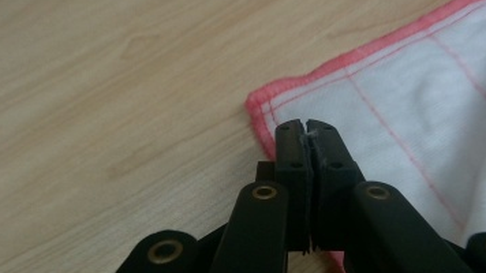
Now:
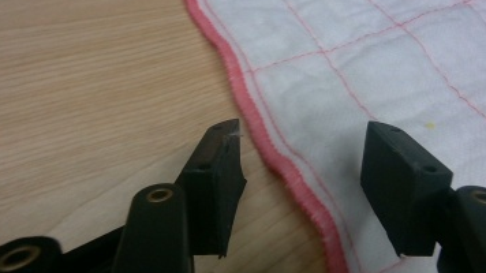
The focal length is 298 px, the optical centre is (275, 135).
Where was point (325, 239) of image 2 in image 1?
moved
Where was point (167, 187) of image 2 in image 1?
on the gripper
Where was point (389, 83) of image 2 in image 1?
hidden
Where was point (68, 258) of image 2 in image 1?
on the gripper
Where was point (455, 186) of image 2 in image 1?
on the gripper
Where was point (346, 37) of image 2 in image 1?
hidden
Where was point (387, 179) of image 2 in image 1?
on the gripper
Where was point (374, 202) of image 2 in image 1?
on the gripper
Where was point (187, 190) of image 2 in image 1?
on the gripper
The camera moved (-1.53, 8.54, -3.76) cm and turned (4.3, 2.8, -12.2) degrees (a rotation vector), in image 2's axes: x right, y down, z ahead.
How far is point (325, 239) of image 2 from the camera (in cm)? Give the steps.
Match in image 1: it moved, so can't triangulate
Depth: about 10.0 cm
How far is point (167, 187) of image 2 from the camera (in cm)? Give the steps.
Match in image 1: it moves with the camera, so can't triangulate
Depth: about 6.9 cm
